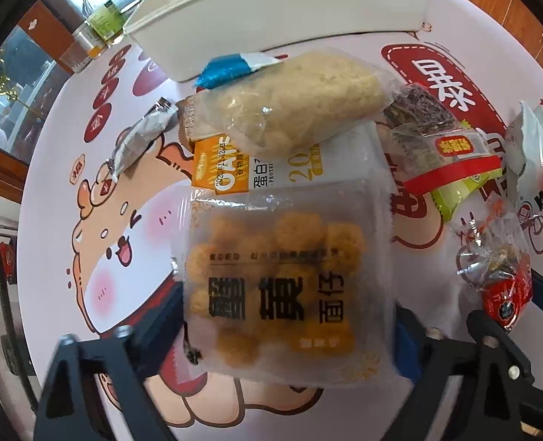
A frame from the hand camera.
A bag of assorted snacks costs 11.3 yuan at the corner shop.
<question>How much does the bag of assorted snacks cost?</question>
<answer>11.3 yuan</answer>
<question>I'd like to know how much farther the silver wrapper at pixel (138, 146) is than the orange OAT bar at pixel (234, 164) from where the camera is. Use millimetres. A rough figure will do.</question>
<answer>The silver wrapper at pixel (138, 146) is farther by 34 mm.</answer>
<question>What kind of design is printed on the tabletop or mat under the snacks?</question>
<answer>Cartoon characters and Chinese characters</answer>
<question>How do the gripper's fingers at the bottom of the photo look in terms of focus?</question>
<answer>Blurry</answer>
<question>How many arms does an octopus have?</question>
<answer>An octopus has eight arms.</answer>
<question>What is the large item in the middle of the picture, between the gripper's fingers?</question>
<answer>A clear packet of round, golden-brown snacks</answer>
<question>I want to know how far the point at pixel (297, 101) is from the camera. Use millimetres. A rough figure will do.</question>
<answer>It's about 94 mm away.</answer>
